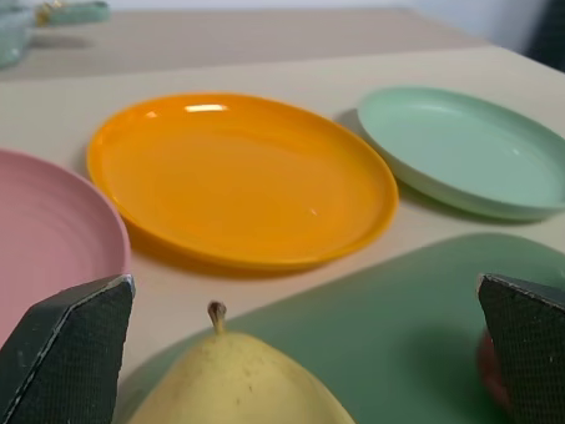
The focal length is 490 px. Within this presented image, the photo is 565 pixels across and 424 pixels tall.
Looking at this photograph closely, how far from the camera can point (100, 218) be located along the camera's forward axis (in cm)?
25.6

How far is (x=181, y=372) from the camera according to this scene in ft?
0.412

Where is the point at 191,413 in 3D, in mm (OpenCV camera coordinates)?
(-21, 47, 112)

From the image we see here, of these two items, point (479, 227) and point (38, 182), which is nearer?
point (38, 182)

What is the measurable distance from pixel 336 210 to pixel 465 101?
23.9cm

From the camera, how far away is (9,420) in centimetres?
5.4

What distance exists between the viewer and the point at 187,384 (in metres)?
0.120

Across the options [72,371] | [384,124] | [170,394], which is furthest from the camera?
[384,124]

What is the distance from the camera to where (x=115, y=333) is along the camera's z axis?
0.088 metres

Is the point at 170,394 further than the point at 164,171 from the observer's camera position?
No

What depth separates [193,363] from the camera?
0.126 meters

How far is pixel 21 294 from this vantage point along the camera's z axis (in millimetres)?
216

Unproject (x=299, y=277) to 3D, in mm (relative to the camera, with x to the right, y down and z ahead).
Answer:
(9, 36, 266)

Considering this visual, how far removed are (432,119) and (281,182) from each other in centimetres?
19.9

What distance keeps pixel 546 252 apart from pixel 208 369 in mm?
281

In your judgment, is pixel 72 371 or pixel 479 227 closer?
pixel 72 371

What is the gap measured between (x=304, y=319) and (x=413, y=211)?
0.460ft

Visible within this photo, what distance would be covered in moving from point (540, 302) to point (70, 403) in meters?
0.075

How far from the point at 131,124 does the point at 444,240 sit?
0.223m

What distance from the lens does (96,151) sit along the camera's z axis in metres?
0.302

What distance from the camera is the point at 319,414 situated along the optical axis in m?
0.120

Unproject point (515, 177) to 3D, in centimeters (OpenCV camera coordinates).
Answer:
(18.8, -2.7, 40.9)

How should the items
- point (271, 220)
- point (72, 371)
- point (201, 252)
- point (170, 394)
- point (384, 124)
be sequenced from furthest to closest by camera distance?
point (384, 124) → point (271, 220) → point (201, 252) → point (170, 394) → point (72, 371)
